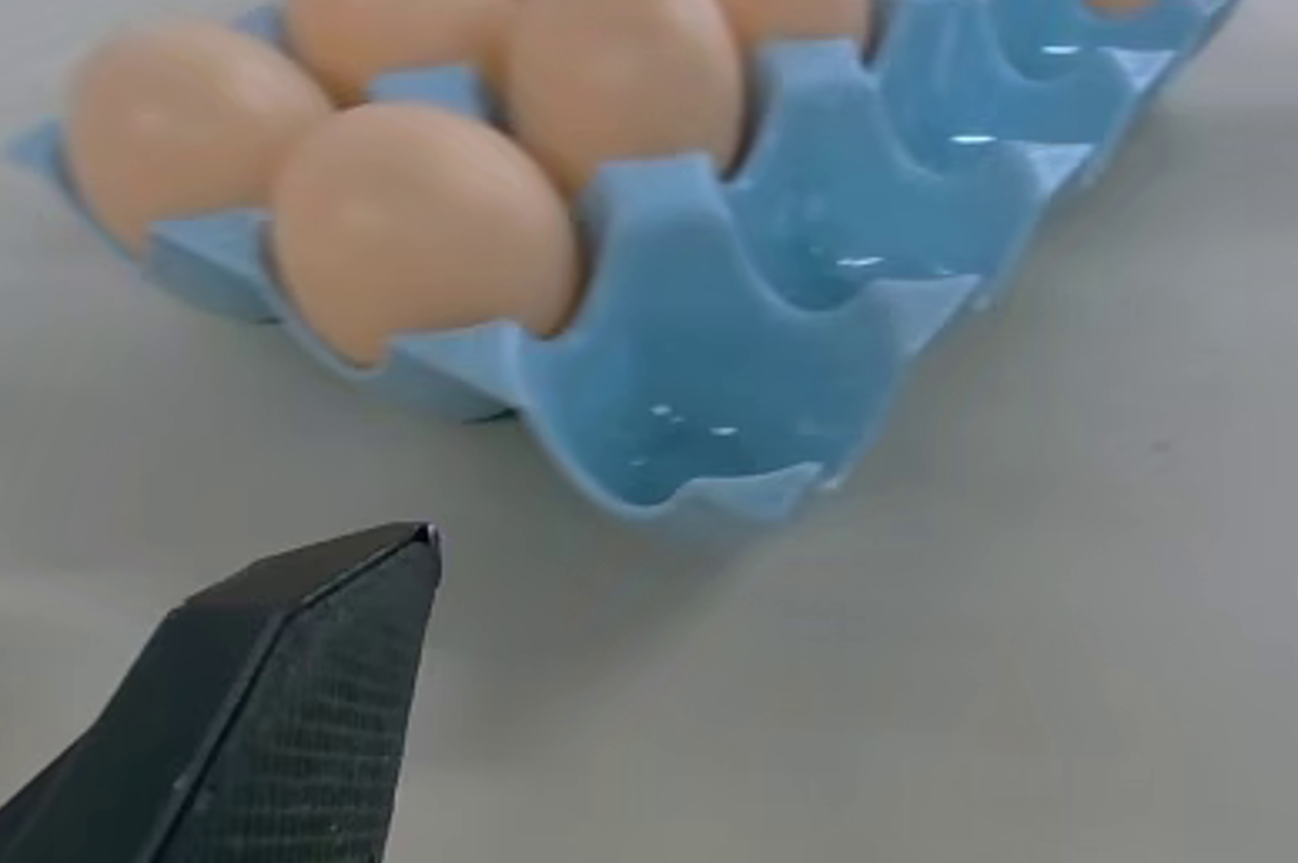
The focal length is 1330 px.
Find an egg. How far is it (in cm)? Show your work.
Position in the image: (185, 118)
Edges: (68, 170), (303, 72)
Apparent size = √((303 − 68)² + (170 − 72)²) = 255 px
Actual size ≈ 3.8 cm
Depth = focal length × actual size ÷ apparent size = 1330 × 3.8 ÷ 255 = 19.8 cm
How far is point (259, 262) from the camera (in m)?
0.187
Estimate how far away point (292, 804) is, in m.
0.073
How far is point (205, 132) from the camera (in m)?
0.195
